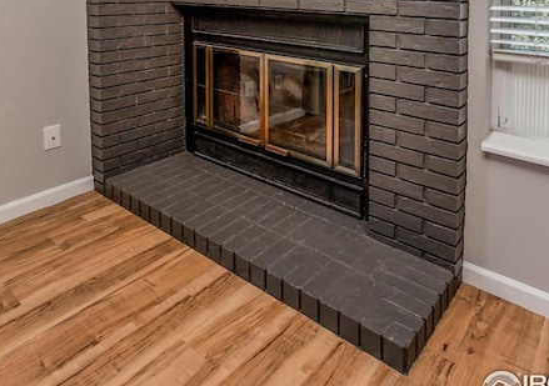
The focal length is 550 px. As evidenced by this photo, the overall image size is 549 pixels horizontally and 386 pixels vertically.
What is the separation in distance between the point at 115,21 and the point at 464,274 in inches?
75.6

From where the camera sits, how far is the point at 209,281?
2.06 m

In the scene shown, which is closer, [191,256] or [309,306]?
[309,306]

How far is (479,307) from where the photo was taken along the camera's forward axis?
1949mm

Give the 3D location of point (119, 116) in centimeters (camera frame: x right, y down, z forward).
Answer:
(-79, -39, 273)

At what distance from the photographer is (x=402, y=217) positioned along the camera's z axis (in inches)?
81.6

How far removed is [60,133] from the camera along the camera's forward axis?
260 cm

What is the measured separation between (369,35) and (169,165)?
4.41ft

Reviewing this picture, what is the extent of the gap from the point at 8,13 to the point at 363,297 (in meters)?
1.86

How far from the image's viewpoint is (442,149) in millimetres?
1910

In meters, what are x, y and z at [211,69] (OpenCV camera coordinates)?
(-0.33, -0.65, 2.83)

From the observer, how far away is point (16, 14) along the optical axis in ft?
7.49

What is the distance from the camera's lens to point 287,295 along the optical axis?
193 cm

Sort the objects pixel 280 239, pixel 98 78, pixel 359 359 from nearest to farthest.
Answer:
1. pixel 359 359
2. pixel 280 239
3. pixel 98 78

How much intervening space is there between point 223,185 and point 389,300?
1.11m

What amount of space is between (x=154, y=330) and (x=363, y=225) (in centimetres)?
95

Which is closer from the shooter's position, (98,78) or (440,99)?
(440,99)

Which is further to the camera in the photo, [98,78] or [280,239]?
[98,78]

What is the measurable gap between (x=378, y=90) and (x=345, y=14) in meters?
0.33

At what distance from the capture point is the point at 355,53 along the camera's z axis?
2173mm

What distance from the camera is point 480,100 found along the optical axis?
1862 mm

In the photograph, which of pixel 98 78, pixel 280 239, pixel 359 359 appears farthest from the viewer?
pixel 98 78

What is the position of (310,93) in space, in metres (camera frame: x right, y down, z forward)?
(0.16, -0.45, 2.44)
